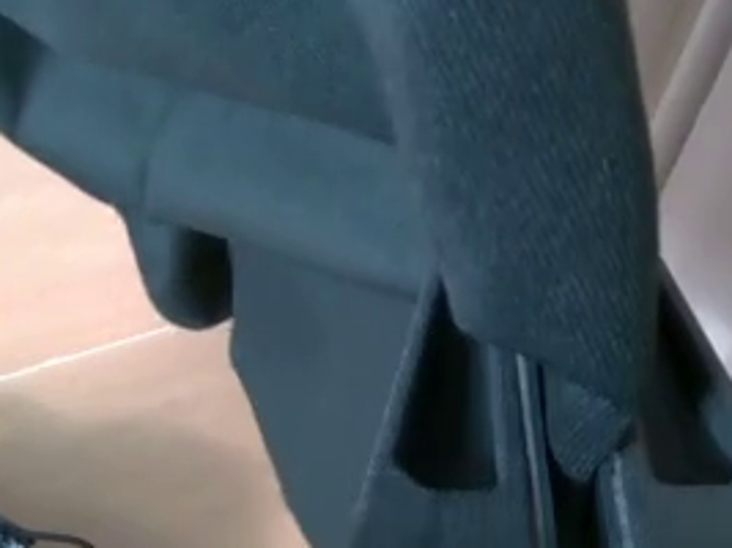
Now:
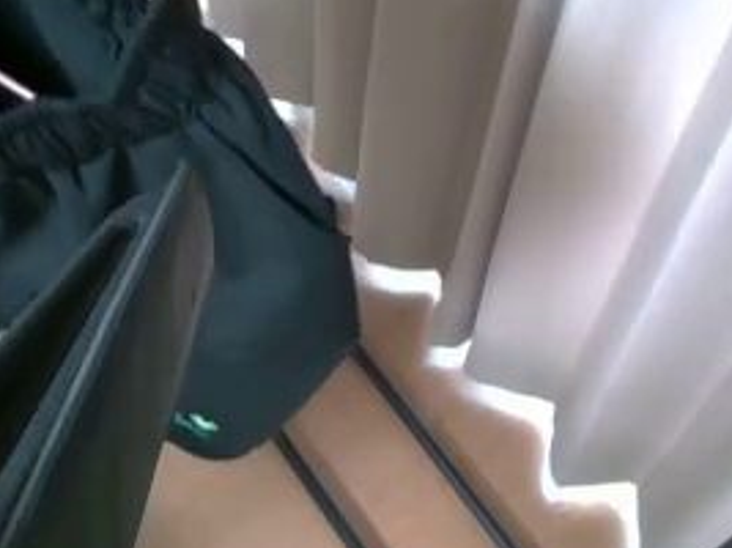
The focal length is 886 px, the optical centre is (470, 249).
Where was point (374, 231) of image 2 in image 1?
hidden
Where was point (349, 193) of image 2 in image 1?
hidden
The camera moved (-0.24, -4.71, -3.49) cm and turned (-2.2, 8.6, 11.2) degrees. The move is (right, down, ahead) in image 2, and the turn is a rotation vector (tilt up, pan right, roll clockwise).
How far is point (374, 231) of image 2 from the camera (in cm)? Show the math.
Match in image 1: hidden, so can't triangulate
Depth by eye ≈ 130.7 cm
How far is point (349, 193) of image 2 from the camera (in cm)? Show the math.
Match in image 1: hidden, so can't triangulate
Depth by eye ≈ 131.9 cm
